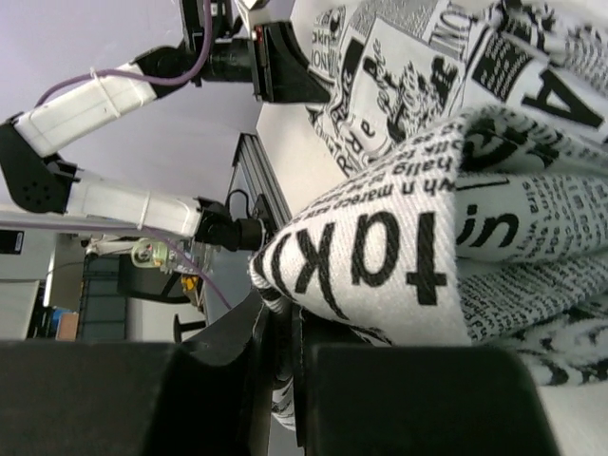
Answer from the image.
**Estimate the depth separation of the spot at pixel [313, 84] relative to the spot at pixel [538, 104]. Answer in centimetres.**
My estimate is 24.5 centimeters.

**Estimate the depth separation of the spot at pixel [237, 55] relative to the spot at pixel [461, 406]. Answer in centimetres.**
My estimate is 47.4 centimeters.

**Estimate the depth separation of the spot at pixel [178, 268] relative to the spot at pixel [89, 202]. Answer in centimetres.**
My estimate is 55.5 centimeters.

